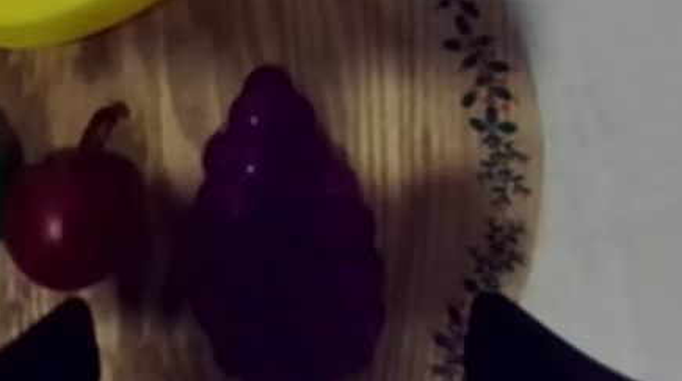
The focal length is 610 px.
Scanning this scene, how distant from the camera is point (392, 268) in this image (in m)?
0.230

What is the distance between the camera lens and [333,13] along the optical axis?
0.744 feet

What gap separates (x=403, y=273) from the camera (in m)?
0.230

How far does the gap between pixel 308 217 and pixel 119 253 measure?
0.215 feet

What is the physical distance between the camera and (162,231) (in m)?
0.222

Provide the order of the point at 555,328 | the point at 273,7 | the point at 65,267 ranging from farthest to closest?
the point at 555,328 → the point at 273,7 → the point at 65,267

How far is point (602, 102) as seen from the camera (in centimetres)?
24.6

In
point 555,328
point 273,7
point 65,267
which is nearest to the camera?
point 65,267

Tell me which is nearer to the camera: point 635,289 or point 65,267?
point 65,267

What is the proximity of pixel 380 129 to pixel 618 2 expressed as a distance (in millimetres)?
128

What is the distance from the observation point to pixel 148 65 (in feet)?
0.722

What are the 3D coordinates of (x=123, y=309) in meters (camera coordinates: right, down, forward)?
(-0.083, 0.046, 0.220)

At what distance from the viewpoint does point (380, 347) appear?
228 millimetres

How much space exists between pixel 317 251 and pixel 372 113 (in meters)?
0.067

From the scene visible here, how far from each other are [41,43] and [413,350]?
18.0cm

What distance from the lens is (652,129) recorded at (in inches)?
9.84

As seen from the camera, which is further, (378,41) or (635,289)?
(635,289)

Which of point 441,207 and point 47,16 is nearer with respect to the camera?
point 47,16

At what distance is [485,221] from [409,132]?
0.147 ft

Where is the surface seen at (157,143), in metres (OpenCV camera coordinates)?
(-0.068, -0.018, 0.221)

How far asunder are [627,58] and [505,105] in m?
0.072

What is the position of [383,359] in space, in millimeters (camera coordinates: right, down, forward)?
(17, 65, 228)

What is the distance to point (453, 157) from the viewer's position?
9.06 inches
